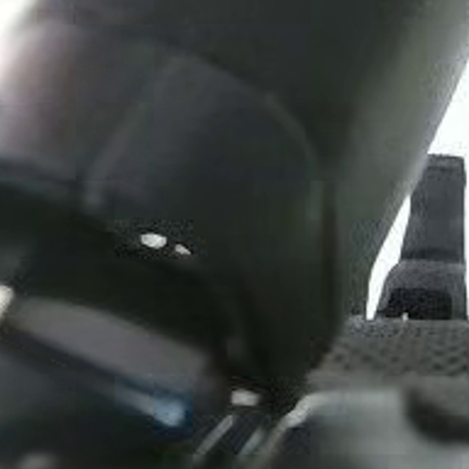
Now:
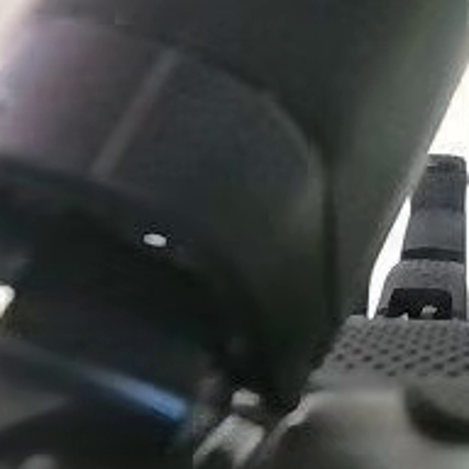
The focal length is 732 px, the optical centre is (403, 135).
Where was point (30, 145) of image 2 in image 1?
on the gripper
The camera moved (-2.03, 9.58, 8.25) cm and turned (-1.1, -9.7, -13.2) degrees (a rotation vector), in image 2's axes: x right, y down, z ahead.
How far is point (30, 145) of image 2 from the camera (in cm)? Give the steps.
In image 1: it moves with the camera, so can't triangulate
Estimated depth ≈ 5.0 cm
